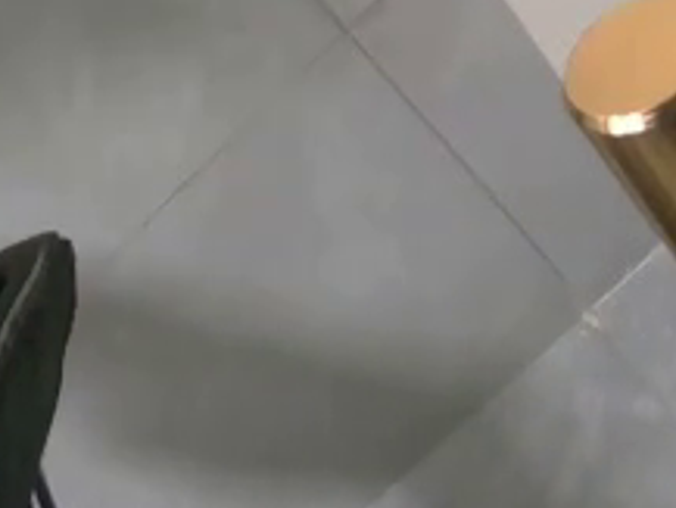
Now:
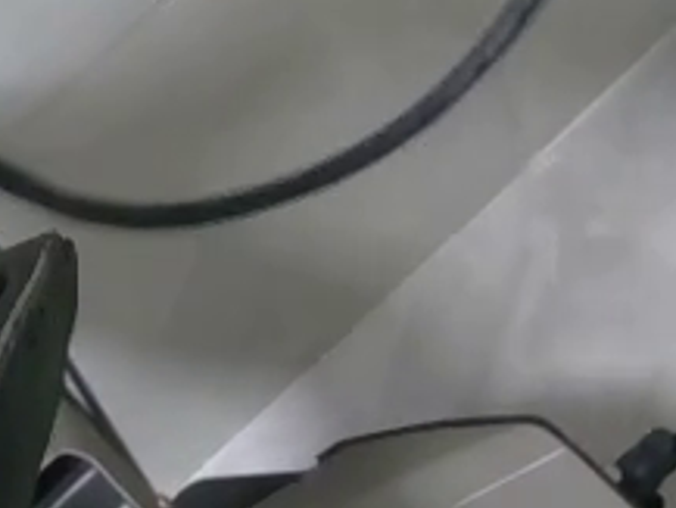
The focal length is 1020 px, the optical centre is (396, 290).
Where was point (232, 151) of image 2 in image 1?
[321, 303]
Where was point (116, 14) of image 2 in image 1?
[188, 190]
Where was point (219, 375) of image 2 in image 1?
[317, 498]
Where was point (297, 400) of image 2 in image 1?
out of view
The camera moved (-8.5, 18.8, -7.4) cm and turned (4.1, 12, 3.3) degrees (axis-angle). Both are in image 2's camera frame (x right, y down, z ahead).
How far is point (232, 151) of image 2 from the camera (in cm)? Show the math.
Match in image 1: (321, 303)
Lens distortion: small
With the camera's turn undone = (321, 303) rotated by (-4.1, -12, -3.3) degrees = (102, 389)
Disparity in y = 389 - 151 = 238 px
Pixels from centre = 389 - 290 = 99 px
Depth = (focal length · move down - pixels from centre · move ahead) / disparity = (1020 · 18.8 - 99 · (-7.4)) / 238 = (19176 - (-732.6)) / 238 = 19908.6 / 238 = 83.6 cm
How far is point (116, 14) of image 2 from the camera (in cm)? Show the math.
Match in image 1: (188, 190)
Lens distortion: small
With the camera's turn undone = (188, 190) rotated by (-4.1, -12, -3.3) degrees = (-50, 279)
Disparity in y = 279 - 14 = 265 px
Pixels from centre = 279 - 290 = -11 px
Depth = (focal length · move down - pixels from centre · move ahead) / disparity = (1020 · 18.8 - (-11) · (-7.4)) / 265 = (19176 - 81.4) / 265 = 19094.6 / 265 = 72.1 cm
